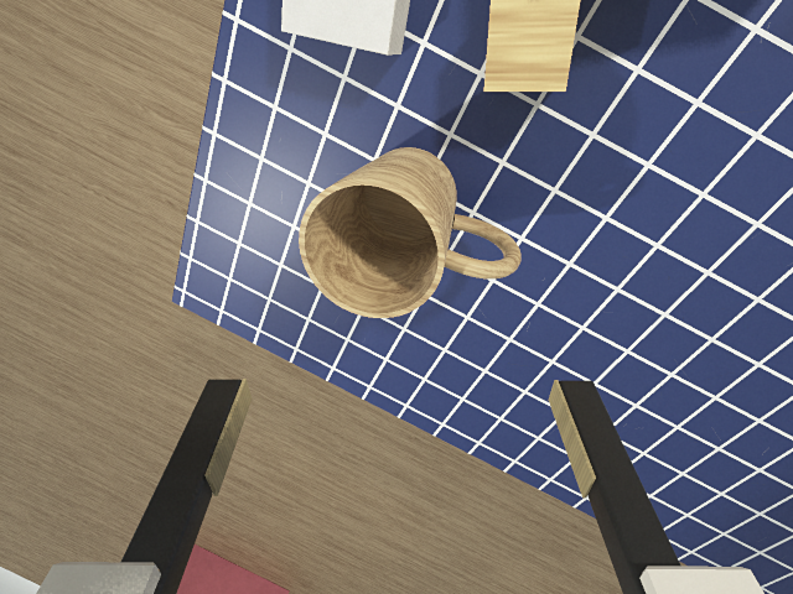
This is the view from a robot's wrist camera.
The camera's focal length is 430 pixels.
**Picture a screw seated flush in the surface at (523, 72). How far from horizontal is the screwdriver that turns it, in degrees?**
90°

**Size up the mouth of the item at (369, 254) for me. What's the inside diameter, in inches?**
2.8 inches

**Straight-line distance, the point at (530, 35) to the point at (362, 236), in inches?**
6.0 inches

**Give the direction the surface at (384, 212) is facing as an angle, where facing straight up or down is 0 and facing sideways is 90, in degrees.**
0°

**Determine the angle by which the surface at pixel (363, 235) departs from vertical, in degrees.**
3°

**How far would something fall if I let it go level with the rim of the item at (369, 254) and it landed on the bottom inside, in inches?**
3.9 inches

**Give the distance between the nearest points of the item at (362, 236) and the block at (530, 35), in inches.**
2.0 inches

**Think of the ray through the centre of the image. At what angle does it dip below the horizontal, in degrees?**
58°

